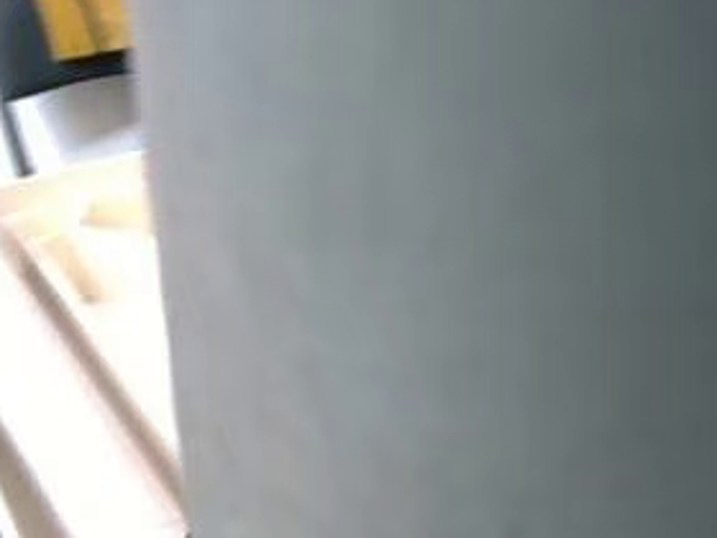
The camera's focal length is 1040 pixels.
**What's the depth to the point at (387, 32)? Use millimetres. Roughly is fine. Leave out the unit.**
45

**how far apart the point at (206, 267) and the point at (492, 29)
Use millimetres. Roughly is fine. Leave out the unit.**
21

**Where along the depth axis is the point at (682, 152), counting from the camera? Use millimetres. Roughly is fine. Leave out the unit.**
43

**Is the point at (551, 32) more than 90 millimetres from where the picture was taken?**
No

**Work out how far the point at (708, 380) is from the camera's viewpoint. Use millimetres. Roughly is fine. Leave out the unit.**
45

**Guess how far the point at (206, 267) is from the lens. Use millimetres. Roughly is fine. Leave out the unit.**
55

